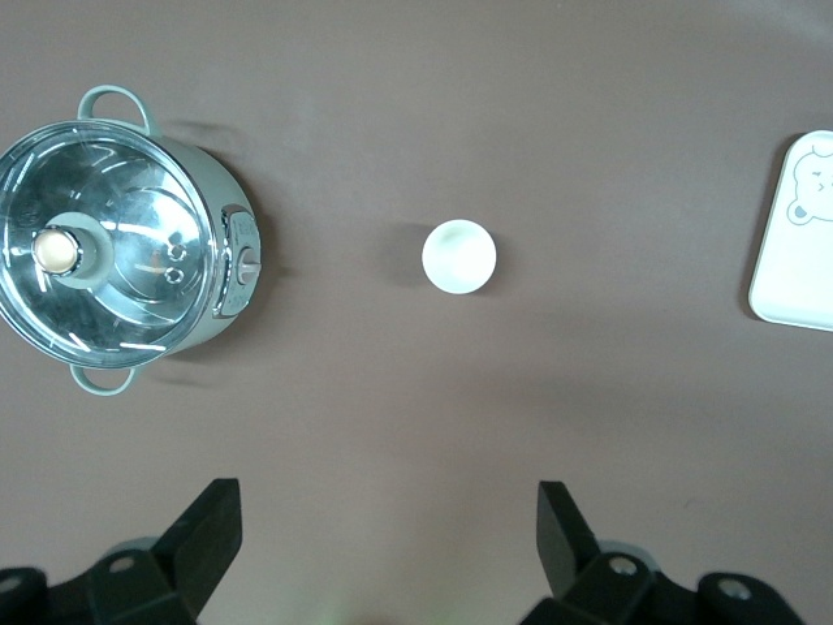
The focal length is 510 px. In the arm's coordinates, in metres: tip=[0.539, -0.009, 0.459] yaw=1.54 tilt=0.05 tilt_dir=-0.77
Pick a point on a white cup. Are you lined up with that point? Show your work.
White cup: at (458, 253)
Spot straight below the gripper: (426, 320)
Error right in the picture ≈ 0.040 m
Error up in the picture ≈ 0.081 m
Picture right, in the arm's axes = (cos(yaw), sin(yaw)) = (cos(1.54), sin(1.54)) = (0.031, 1.000)
Picture up, in the arm's axes = (-sin(yaw), cos(yaw)) = (-1.000, 0.031)
Move = error right × picture right + error up × picture up = 0.040 × (0.031, 1.000) + 0.081 × (-1.000, 0.031) = (-0.080, 0.043) m
New position = tip + move = (0.539, -0.009) + (-0.080, 0.043) = (0.459, 0.034) m
Length of the move = √((-0.080)² + 0.043²) = 0.091 m
Lined up (within 0.02 m)? 0.091 ≥ 0.02, so no
